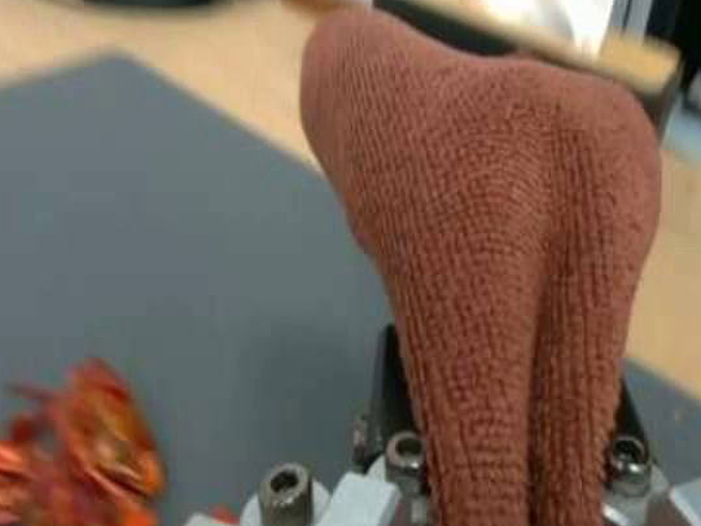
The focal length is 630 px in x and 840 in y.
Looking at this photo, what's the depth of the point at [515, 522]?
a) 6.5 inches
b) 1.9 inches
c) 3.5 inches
c)
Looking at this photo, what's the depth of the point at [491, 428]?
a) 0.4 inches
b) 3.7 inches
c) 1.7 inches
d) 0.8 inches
b)
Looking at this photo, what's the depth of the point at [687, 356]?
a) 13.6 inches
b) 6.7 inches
a)
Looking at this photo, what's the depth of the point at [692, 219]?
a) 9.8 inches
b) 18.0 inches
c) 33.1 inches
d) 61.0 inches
b)
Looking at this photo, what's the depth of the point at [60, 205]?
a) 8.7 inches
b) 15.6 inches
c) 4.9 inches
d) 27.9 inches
b)
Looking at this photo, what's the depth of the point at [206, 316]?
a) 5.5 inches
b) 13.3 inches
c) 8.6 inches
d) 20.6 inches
b)
